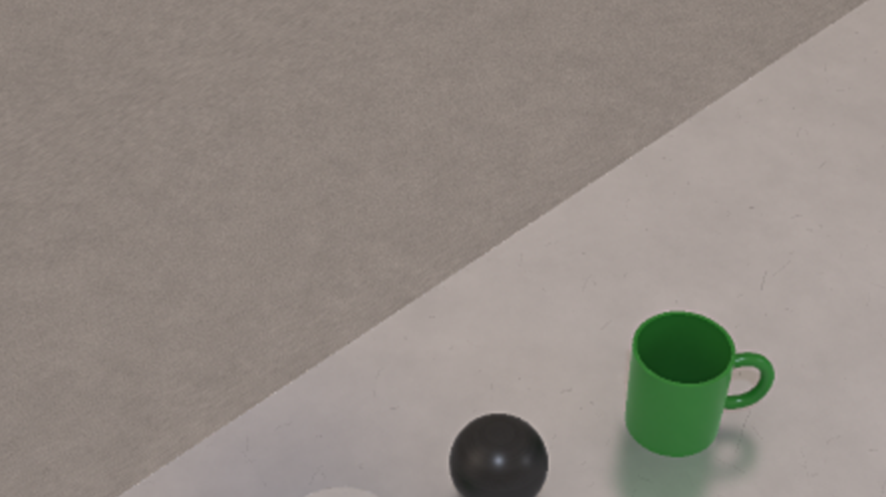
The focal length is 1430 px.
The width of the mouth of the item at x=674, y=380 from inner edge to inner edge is 6.4 cm.
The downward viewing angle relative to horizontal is 43°.
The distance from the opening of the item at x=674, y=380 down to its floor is 6.9 cm.
